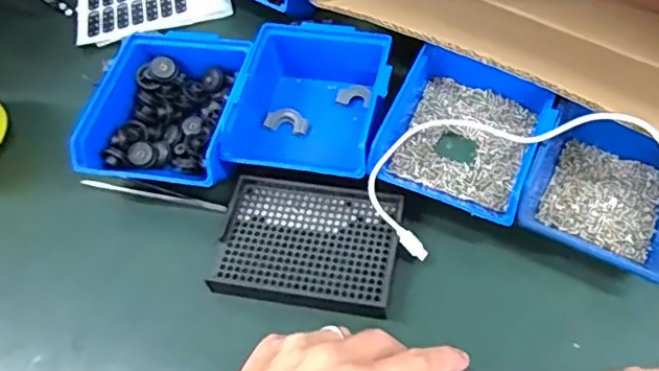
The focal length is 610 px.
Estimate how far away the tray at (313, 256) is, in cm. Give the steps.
Opposite edges: (222, 233), (396, 260)
Real span ≈ 13.4 cm
Span in pixels = √((396 − 222)² + (260 − 233)²) = 176 px
Depth = focal length × real span ÷ span in pixels = 610 × 13.4 ÷ 176 = 46.4 cm
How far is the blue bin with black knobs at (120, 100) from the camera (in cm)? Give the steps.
Opposite edges: (72, 169), (250, 44)
Real span ≈ 18.6 cm
Span in pixels = √((250 − 72)² + (169 − 44)²) = 218 px
Depth = focal length × real span ÷ span in pixels = 610 × 18.6 ÷ 218 = 52.0 cm
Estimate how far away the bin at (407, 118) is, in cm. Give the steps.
Opposite edges: (388, 110), (530, 167)
Real span ≈ 12.2 cm
Span in pixels = √((530 − 388)² + (167 − 110)²) = 153 px
Depth = focal length × real span ÷ span in pixels = 610 × 12.2 ÷ 153 = 48.6 cm
